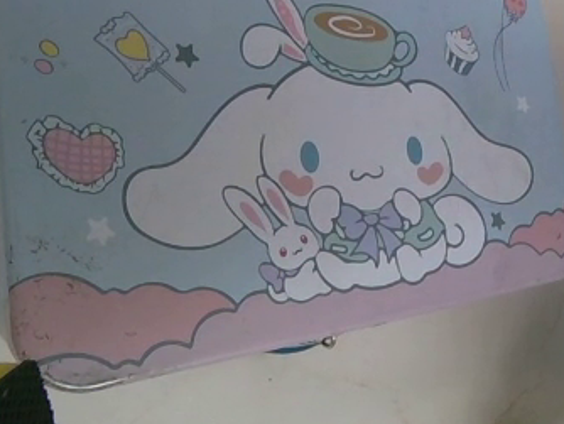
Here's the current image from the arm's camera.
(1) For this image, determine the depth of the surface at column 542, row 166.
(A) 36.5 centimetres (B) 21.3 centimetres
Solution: (B) 21.3 centimetres
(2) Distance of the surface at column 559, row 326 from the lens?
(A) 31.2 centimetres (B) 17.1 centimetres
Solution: (A) 31.2 centimetres
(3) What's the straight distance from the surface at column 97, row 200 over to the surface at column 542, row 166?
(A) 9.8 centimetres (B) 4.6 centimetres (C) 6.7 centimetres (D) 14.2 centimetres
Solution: (D) 14.2 centimetres
